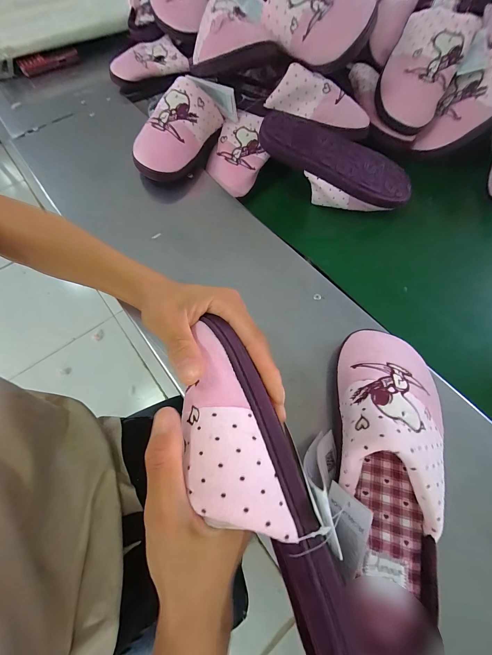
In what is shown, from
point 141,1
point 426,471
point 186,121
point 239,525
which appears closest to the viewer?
point 239,525

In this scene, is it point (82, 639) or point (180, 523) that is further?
point (82, 639)

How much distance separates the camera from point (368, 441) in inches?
7.30

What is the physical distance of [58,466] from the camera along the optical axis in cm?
32.5

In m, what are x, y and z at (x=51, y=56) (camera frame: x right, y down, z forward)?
(-0.428, -0.598, 0.562)

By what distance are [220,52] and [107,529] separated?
65.2cm

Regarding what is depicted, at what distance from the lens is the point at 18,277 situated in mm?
1139

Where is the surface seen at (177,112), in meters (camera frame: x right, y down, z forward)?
(-0.106, -0.331, 0.393)

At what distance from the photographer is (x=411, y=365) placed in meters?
0.25

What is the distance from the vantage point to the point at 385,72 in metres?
0.43

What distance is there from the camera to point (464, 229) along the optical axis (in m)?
0.45

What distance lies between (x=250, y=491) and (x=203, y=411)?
0.180 feet

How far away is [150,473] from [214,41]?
55.7 cm

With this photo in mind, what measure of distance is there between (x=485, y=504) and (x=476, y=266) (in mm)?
391

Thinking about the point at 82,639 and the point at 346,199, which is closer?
the point at 82,639

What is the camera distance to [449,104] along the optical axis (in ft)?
1.39

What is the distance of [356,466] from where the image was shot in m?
0.19

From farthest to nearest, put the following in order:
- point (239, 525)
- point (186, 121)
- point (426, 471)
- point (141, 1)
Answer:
point (141, 1) > point (186, 121) > point (426, 471) > point (239, 525)

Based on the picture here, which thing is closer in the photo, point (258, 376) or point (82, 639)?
point (258, 376)

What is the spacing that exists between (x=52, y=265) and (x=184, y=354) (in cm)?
21.5

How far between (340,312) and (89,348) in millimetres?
1072

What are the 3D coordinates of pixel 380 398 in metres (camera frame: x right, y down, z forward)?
(0.110, 0.059, 0.210)

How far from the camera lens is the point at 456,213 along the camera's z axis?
1.460ft
